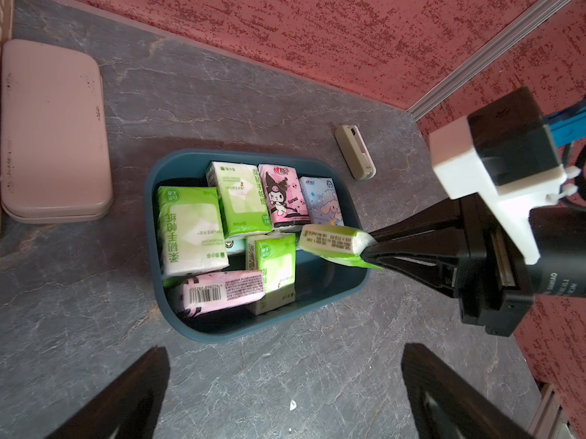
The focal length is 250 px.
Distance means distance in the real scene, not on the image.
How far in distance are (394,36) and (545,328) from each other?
27.96 inches

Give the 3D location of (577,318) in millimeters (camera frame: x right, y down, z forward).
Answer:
(616, 201, 554)

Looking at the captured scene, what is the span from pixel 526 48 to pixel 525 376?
0.692 metres

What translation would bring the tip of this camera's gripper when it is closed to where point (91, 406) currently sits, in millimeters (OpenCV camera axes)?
(-51, -3, -31)

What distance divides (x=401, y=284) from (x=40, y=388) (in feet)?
1.487

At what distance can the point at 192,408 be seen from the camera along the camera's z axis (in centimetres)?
21.6

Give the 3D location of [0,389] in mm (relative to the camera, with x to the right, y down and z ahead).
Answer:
(-198, 108, 162)

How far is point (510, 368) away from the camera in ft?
1.728

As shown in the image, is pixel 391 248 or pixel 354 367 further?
pixel 354 367

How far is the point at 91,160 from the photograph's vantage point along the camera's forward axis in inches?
8.42

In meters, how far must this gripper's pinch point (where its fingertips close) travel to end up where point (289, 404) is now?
0.213

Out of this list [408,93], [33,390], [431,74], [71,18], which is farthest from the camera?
[408,93]

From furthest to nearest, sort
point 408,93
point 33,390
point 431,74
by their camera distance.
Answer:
point 408,93
point 431,74
point 33,390

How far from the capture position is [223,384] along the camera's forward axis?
0.771ft

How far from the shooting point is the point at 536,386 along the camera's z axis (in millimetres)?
558

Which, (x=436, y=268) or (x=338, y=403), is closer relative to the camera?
(x=436, y=268)

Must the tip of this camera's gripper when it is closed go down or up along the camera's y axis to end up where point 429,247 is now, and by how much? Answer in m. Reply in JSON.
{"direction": "up", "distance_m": 0.030}

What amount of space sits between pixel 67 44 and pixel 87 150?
15.4cm

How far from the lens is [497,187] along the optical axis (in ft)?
0.426

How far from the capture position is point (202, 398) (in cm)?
22.2

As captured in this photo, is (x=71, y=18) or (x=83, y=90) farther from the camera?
(x=71, y=18)

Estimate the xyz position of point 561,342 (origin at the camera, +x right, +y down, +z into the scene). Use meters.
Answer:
(0.604, 0.261, 0.575)

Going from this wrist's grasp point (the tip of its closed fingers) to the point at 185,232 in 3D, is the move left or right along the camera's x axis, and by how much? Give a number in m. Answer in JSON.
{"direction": "left", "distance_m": 0.088}

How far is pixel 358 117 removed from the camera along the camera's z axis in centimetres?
56.1

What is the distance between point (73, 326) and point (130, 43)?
0.318 metres

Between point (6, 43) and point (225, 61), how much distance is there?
9.92 inches

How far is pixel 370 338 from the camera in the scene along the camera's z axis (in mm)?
354
